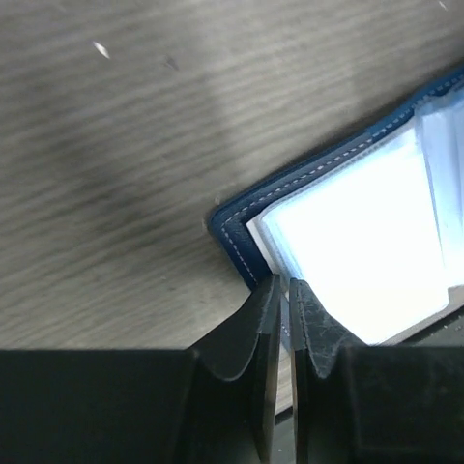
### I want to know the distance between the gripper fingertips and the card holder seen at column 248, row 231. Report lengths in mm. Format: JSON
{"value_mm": 28}

